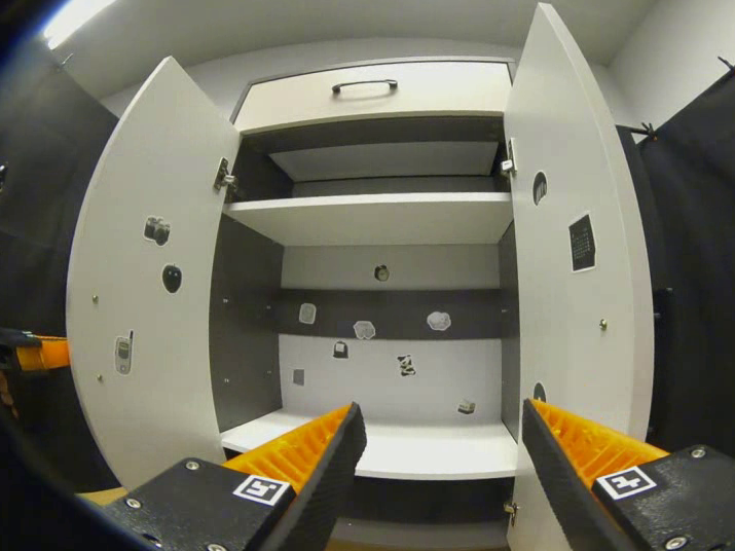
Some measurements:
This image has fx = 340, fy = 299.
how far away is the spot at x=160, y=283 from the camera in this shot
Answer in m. Somewhere near 0.452 m.
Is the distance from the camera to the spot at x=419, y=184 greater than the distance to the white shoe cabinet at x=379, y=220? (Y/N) Y.
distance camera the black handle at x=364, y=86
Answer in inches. Roughly 22.5 in.
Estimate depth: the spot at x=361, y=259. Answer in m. Looks like 0.863 m.
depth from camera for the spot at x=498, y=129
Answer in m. The depth is 0.551 m.
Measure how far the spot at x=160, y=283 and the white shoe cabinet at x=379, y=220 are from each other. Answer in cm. approx 42.5 cm
